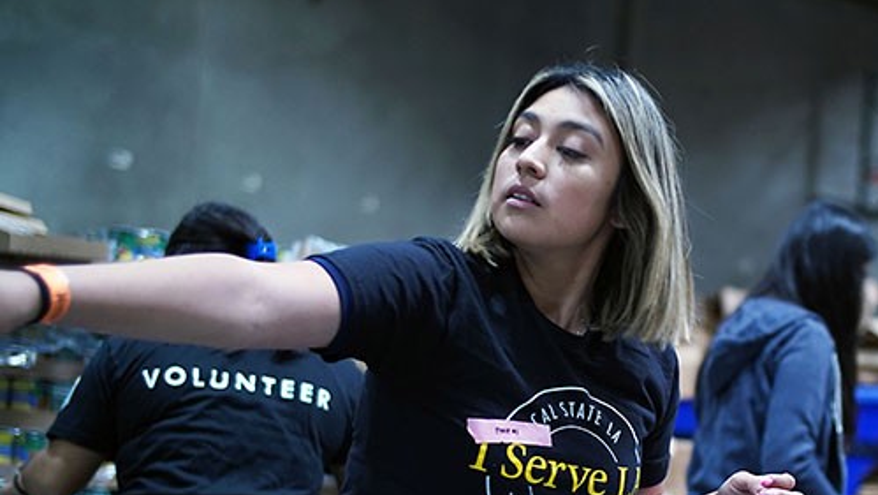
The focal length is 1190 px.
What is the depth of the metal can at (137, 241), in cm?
358.4
